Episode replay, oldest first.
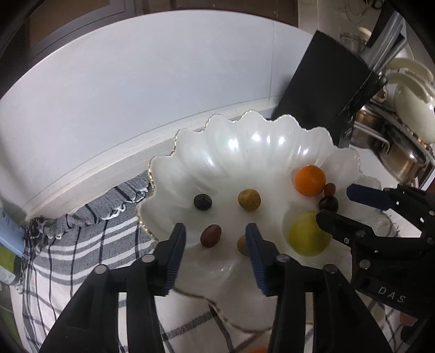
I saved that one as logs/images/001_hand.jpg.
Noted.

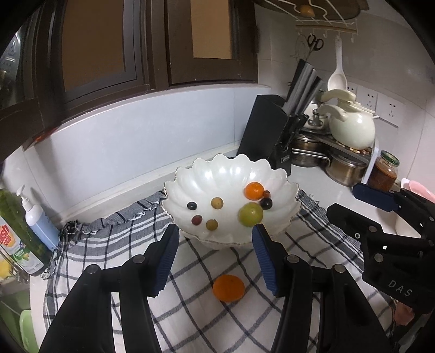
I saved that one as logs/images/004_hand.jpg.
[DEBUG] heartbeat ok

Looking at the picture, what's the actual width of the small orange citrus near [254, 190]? 5 centimeters
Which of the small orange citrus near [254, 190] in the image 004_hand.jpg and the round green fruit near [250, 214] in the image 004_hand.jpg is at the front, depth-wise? the round green fruit
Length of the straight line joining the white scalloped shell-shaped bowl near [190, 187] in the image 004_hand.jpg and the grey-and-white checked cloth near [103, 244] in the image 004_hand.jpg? 25 centimeters
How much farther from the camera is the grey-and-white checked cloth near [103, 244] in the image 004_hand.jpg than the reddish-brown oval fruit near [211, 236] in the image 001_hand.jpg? 13 centimeters
